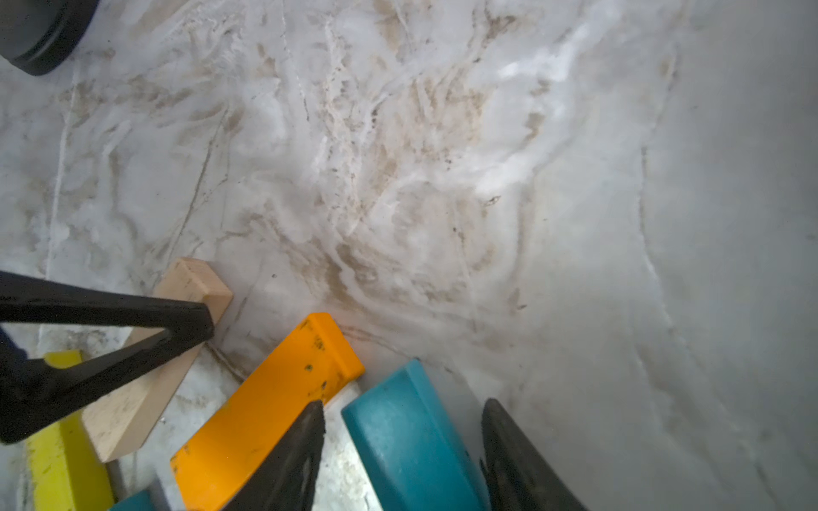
Operator: Robot, how far are your fingertips from the teal block @ (407, 442)?
Robot: ~0.7cm.
Operator: Is the pale wood block @ (146, 398) within a radius of 24cm around the gripper fingertips?
Robot: Yes.
